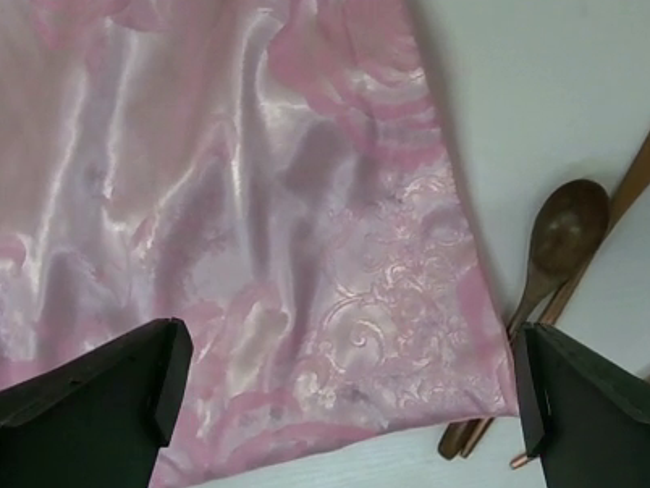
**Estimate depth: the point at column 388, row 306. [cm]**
Roughly 32.8 centimetres.

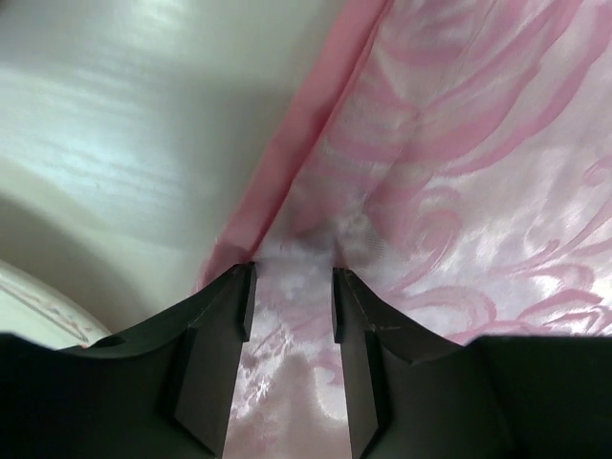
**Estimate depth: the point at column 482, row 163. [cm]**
Roughly 13.0 centimetres.

